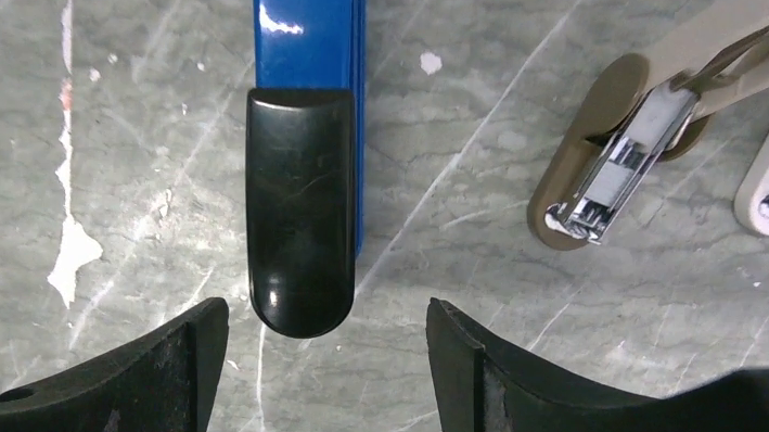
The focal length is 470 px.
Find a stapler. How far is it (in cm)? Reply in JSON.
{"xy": [723, 56], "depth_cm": 11.9}
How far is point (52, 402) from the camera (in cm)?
7.0
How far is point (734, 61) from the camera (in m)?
0.124
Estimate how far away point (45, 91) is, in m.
0.158
